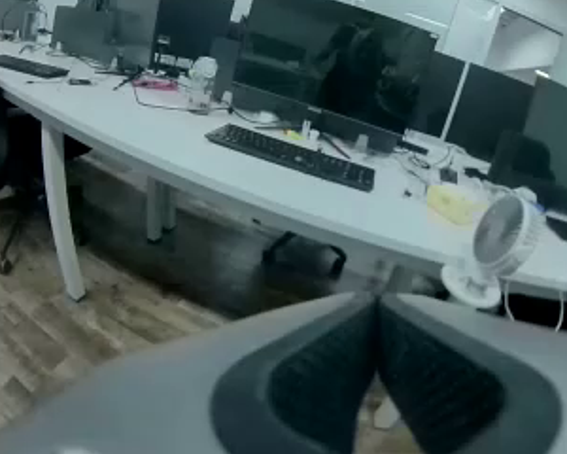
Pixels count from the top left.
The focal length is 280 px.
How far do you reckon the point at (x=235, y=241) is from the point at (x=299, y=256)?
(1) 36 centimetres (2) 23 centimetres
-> 1
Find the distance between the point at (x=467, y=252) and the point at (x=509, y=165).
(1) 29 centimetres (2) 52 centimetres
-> 2
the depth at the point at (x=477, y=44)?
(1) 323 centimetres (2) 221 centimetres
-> 2
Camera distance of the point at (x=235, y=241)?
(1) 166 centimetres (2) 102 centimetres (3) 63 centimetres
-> 1
